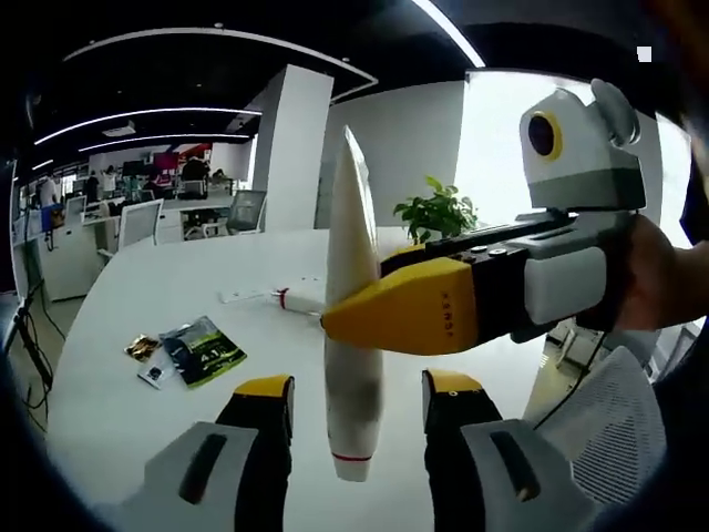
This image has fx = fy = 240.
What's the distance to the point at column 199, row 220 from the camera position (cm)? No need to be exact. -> About 211 cm.
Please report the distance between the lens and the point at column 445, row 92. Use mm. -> About 2127 mm.
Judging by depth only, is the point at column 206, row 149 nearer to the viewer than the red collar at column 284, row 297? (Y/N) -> N.
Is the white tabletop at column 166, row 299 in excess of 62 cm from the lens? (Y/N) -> N.
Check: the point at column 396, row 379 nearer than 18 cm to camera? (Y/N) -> N.
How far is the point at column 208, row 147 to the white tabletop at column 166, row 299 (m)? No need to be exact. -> About 6.04 m.
